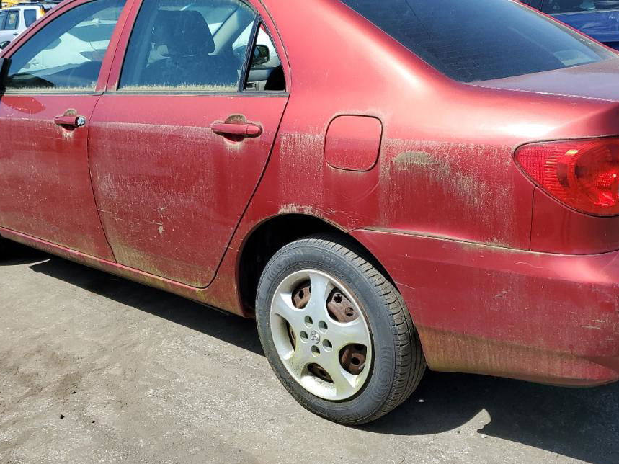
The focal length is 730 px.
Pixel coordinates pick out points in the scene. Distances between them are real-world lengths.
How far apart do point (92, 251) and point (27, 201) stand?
541mm

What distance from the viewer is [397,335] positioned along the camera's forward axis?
96.9 inches

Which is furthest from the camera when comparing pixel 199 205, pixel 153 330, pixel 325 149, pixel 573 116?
pixel 153 330

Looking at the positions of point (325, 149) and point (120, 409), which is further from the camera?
point (120, 409)

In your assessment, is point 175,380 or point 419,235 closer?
point 419,235

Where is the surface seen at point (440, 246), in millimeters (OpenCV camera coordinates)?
(408, 44, 2256)

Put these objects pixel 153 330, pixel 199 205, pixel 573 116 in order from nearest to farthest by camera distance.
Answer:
pixel 573 116 → pixel 199 205 → pixel 153 330

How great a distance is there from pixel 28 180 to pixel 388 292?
7.28 feet

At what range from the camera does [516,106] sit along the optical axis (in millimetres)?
2141

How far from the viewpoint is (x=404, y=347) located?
2472 mm

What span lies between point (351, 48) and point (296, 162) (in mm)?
440

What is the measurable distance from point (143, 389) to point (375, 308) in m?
1.21

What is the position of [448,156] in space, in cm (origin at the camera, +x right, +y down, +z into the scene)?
(42, -23, 221)

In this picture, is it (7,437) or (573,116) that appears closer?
(573,116)

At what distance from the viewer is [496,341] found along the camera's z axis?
2.24 m

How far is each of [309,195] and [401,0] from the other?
36.1 inches

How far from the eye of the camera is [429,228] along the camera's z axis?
2.27 metres

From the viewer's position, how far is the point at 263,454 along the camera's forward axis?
2.64 metres

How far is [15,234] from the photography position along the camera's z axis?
4108 millimetres

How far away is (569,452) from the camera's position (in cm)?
256

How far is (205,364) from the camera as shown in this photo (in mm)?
3333

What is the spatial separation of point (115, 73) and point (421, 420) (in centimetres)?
203

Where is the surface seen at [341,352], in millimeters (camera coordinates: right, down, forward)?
(117, 442, 2680)
